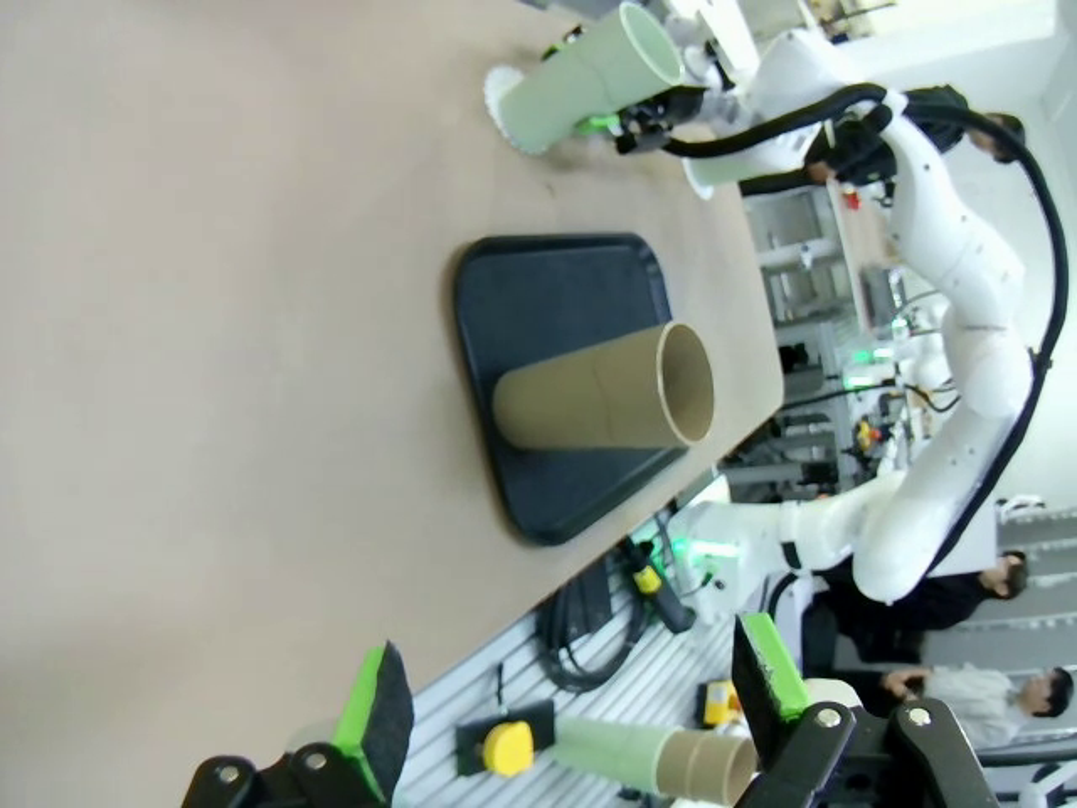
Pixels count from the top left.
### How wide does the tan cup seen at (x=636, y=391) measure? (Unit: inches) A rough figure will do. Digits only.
3

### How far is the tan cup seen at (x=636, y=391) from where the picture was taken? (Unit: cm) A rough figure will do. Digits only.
38

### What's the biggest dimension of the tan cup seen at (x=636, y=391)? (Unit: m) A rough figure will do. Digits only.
0.17

